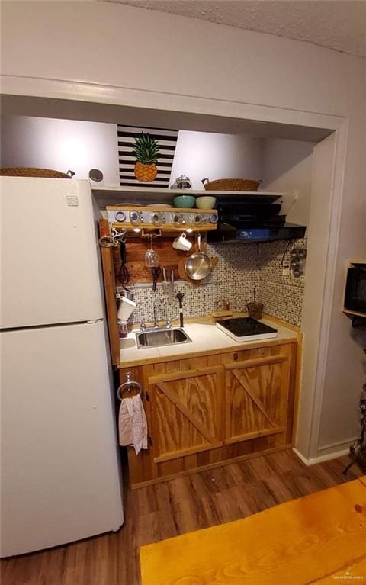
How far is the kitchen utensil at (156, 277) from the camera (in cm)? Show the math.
Edges: (155, 267), (155, 292)
Physical span ≈ 20.7 cm
Apparent span = 292 − 267 = 25 px
Focal length ≈ 230 px
Depth = focal length × physical span ÷ apparent span = 230 × 20.7 ÷ 25 = 190.4 cm
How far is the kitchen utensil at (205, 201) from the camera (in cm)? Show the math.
Edges: (195, 202), (216, 202)
Physical span ≈ 14.6 cm
Apparent span = 216 − 195 = 21 px
Depth = focal length × physical span ÷ apparent span = 230 × 14.6 ÷ 21 = 159.9 cm
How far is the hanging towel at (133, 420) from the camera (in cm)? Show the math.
Edges: (134, 395), (136, 454)
Physical span ≈ 35.0 cm
Apparent span = √((136 − 134)² + (454 − 395)²) = 59 px
Depth = focal length × physical span ÷ apparent span = 230 × 35.0 ÷ 59 = 136.4 cm
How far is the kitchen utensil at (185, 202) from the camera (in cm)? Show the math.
Edges: (173, 201), (195, 201)
Physical span ≈ 15.6 cm
Apparent span = 195 − 173 = 22 px
Depth = focal length × physical span ÷ apparent span = 230 × 15.6 ÷ 22 = 163.1 cm
